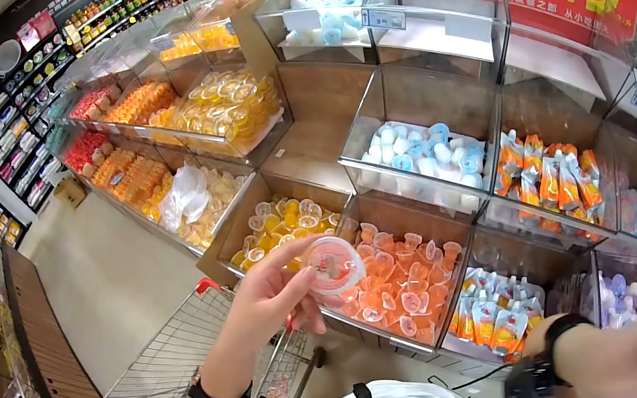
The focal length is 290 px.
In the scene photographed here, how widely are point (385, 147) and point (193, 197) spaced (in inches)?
23.77

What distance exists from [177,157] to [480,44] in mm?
1173

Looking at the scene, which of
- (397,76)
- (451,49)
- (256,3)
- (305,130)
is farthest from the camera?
(305,130)

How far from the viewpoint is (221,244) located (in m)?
0.77

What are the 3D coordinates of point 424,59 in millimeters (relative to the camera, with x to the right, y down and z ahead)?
(307, -407, 728)

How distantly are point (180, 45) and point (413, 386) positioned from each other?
1.23 meters

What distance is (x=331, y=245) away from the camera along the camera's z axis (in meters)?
0.24

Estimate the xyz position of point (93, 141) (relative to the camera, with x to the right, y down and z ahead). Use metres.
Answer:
(-1.419, -0.366, 1.384)

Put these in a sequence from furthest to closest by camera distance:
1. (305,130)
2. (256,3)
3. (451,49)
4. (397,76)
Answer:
(305,130), (397,76), (256,3), (451,49)

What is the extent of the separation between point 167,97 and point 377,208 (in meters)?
0.97

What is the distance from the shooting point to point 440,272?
25.32 inches

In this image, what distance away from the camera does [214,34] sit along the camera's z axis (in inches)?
30.96

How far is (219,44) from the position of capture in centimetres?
78.8

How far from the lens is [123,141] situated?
4.569 ft

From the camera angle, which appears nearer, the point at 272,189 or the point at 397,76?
the point at 397,76

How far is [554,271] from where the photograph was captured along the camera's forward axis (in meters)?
0.60

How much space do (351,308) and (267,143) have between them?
57.1 cm

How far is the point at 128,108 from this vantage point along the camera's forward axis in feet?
3.38

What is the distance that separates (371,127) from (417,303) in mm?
449

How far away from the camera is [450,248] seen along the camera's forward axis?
0.69 m

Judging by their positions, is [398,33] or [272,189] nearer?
[398,33]

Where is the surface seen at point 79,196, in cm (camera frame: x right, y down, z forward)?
(-263.2, -4.4, 238.0)
